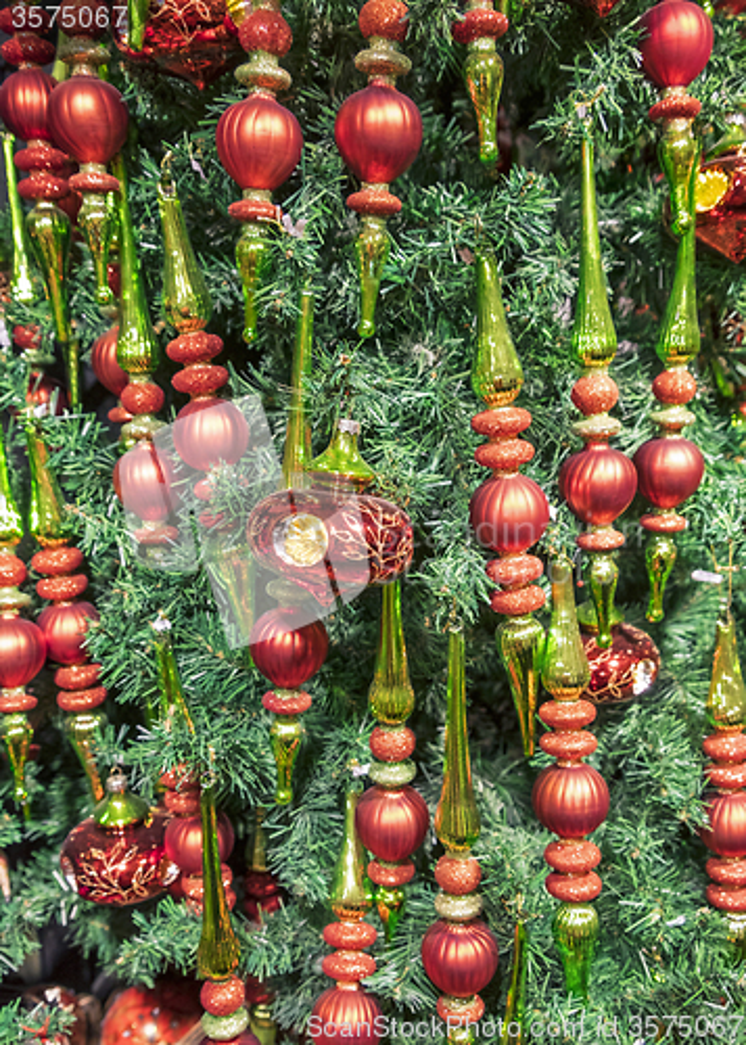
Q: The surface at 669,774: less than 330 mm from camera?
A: no
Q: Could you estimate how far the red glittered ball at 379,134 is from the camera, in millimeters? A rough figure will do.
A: 650 mm
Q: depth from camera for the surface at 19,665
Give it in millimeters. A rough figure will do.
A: 780 mm
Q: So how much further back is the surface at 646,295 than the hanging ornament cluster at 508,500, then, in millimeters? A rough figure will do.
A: 174 mm
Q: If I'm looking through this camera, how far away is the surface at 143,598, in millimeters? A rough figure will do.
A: 760 mm
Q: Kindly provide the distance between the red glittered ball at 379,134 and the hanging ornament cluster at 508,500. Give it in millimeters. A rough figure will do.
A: 231 mm
